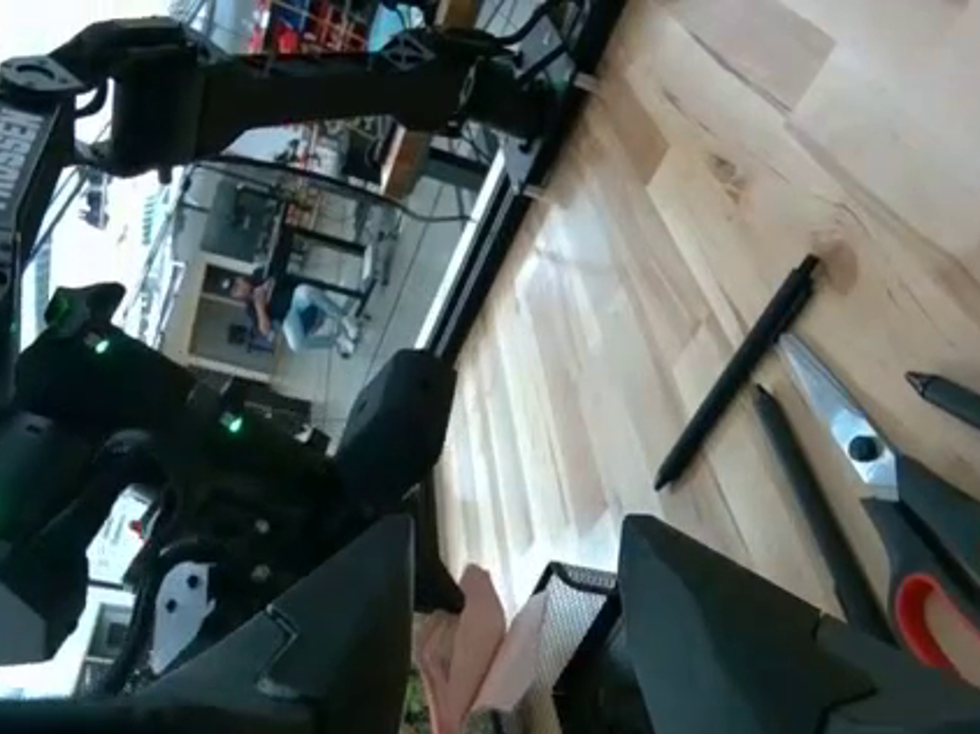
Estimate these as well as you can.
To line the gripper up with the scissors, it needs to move 0.151 m right.
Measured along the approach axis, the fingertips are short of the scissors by 0.123 m.
